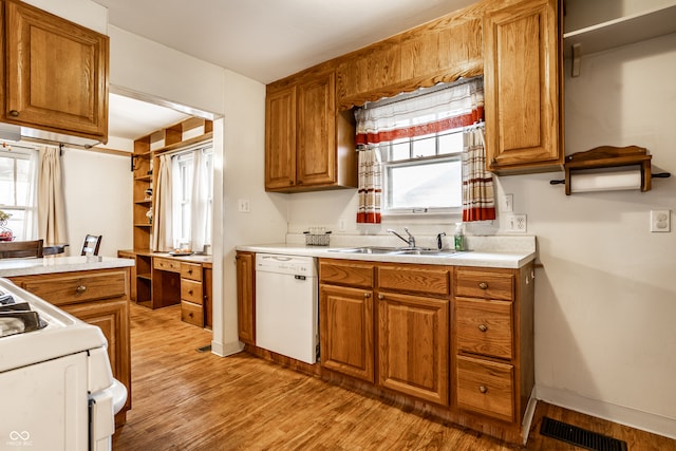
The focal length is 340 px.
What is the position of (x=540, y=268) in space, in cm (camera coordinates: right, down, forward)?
(127, 27, 215)

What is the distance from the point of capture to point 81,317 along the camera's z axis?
5.61ft

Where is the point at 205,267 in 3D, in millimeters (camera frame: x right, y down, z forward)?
(-1412, 450, 3664)

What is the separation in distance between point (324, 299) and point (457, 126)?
156 cm

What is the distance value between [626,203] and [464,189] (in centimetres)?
88

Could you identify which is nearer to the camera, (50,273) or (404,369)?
(50,273)

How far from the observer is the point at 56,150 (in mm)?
4660

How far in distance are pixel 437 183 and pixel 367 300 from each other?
1.11 metres

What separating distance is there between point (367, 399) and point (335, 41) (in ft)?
8.19

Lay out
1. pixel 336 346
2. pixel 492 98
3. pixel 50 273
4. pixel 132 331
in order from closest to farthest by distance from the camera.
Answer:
pixel 50 273, pixel 492 98, pixel 336 346, pixel 132 331

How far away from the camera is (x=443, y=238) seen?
2492 millimetres

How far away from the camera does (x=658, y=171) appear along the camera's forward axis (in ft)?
5.98

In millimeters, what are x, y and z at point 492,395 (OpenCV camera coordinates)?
(785, 863, 1745)

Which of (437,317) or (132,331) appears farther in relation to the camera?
(132,331)

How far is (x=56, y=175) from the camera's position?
4621 millimetres

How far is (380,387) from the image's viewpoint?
2.15 meters

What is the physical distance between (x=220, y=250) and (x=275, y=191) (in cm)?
76

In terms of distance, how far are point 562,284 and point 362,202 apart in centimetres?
150

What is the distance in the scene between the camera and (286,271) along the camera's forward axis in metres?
2.57

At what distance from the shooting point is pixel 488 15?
1.99 metres

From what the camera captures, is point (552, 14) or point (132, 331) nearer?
point (552, 14)

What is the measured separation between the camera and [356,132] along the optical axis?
116 inches

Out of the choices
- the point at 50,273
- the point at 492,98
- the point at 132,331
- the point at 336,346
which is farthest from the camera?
the point at 132,331
